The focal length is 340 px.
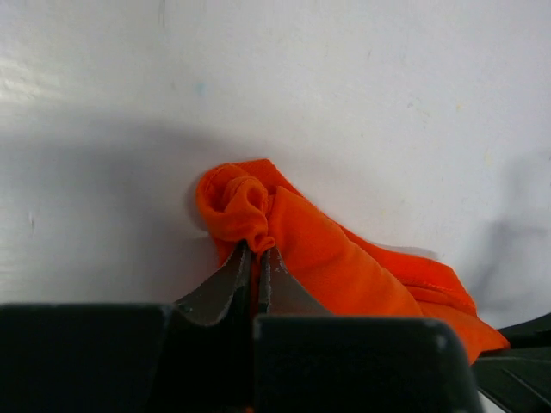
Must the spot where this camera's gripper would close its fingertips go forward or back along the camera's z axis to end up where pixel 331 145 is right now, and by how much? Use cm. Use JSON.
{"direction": "forward", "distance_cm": 4.2}

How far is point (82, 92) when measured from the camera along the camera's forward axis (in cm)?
11.9

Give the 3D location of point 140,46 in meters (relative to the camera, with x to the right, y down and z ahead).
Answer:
(-0.051, -0.062, 0.127)

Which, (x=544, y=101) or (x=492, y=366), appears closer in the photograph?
(x=492, y=366)

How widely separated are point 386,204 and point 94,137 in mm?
179

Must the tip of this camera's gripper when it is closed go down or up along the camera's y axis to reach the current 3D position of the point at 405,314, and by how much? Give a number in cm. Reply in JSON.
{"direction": "down", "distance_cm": 4.1}

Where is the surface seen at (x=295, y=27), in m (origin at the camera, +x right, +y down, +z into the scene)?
(0.011, -0.089, 0.164)

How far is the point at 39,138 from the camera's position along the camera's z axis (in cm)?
11.5

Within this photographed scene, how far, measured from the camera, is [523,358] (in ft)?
0.73

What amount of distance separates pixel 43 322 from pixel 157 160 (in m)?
0.11

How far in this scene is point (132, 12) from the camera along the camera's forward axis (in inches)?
4.86

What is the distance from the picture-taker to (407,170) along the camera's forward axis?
0.24 m

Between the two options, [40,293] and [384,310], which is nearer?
[40,293]

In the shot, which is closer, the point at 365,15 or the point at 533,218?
the point at 365,15

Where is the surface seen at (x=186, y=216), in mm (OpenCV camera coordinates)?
(-39, 3, 150)

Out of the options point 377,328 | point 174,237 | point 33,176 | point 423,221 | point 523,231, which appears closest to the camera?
point 377,328

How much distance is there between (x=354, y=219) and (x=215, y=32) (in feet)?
0.43

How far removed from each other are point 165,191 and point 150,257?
2.9 cm

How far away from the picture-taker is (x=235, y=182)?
145 mm

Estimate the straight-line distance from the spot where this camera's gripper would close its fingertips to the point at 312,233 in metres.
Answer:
0.03

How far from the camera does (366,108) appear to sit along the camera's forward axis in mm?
201

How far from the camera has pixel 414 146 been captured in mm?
235

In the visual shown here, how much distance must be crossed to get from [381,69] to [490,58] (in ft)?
0.45

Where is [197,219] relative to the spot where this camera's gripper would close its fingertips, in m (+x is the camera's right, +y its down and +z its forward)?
(-0.029, -0.013, 0.004)

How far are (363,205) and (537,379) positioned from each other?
16.7 cm

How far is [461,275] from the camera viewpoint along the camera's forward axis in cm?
31.2

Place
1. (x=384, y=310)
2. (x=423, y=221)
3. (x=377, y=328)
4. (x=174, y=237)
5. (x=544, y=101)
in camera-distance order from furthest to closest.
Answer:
(x=544, y=101)
(x=423, y=221)
(x=384, y=310)
(x=174, y=237)
(x=377, y=328)
